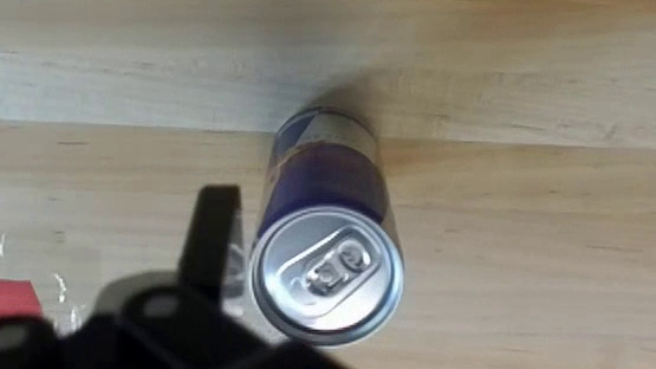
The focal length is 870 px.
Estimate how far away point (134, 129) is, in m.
0.41
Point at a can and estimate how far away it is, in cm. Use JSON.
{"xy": [326, 257], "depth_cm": 28.8}
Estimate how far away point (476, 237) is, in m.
0.42
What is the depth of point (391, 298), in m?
0.29
